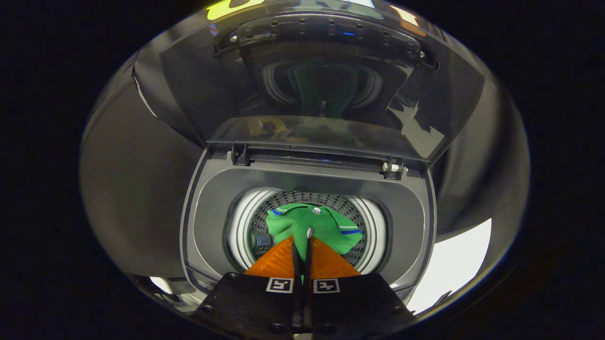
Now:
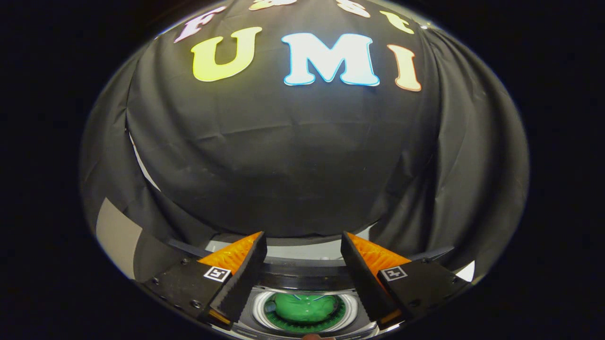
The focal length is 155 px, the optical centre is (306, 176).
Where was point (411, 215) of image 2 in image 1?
hidden
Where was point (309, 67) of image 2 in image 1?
out of view
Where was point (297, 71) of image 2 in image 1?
out of view
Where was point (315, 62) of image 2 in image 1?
out of view
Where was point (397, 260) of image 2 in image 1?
on the gripper
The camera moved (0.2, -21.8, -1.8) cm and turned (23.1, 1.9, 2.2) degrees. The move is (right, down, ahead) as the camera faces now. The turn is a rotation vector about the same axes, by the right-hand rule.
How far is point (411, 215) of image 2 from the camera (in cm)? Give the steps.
Match in image 1: hidden, so can't triangulate
Depth ≈ 72.5 cm
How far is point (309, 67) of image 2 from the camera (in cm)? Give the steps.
Match in image 1: out of view, so can't triangulate
Depth ≈ 42.5 cm
